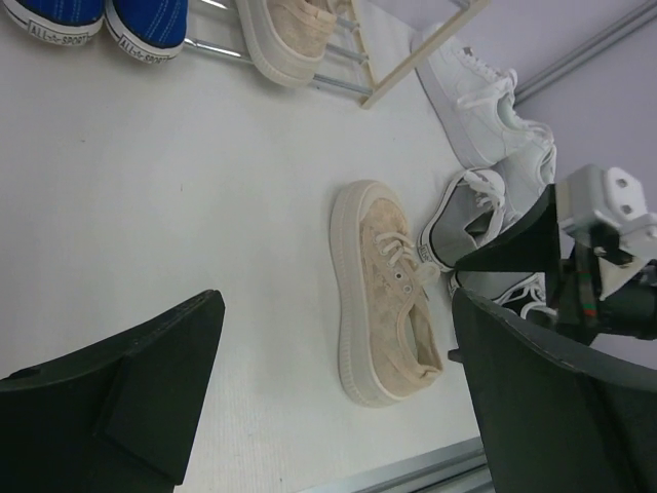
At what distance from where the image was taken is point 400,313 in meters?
0.375

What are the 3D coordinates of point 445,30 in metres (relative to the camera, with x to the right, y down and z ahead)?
(0.130, -0.253, 0.463)

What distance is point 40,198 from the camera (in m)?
0.300

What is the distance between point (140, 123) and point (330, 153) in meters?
0.221

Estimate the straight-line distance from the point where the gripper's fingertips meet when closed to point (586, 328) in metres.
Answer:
0.196

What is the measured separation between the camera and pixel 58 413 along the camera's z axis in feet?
0.208

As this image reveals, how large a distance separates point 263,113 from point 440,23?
444 mm

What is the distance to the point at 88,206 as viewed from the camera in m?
0.318

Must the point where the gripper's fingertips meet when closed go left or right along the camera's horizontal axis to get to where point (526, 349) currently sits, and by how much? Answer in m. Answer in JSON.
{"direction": "right", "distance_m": 0.043}

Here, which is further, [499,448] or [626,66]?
[626,66]

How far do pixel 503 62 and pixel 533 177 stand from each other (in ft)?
1.182

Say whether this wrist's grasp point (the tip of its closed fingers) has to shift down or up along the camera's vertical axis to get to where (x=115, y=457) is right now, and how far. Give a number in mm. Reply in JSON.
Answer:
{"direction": "down", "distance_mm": 23}

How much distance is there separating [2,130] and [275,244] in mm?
237

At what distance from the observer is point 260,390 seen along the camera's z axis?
35.2 cm

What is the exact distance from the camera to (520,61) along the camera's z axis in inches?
34.19

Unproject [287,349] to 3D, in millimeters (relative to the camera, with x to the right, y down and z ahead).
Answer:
(-44, 98, 382)

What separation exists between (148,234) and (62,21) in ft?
0.567

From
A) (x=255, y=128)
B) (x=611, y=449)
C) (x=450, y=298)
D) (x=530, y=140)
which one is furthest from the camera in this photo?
(x=530, y=140)

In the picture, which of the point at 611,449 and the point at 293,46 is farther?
the point at 293,46

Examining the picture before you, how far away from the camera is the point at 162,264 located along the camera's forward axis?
338mm

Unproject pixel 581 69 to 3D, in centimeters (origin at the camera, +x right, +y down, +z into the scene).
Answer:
(54.1, -38.8, 86.5)

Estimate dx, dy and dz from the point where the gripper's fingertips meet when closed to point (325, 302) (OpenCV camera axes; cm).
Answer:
(-0.9, 3.9, 27.7)

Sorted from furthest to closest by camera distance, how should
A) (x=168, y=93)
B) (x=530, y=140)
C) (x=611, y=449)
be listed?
1. (x=530, y=140)
2. (x=168, y=93)
3. (x=611, y=449)

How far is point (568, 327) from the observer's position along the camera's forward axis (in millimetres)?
258

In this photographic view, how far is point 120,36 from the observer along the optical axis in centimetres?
33.3

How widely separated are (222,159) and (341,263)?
16.5cm

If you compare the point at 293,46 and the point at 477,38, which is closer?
the point at 293,46
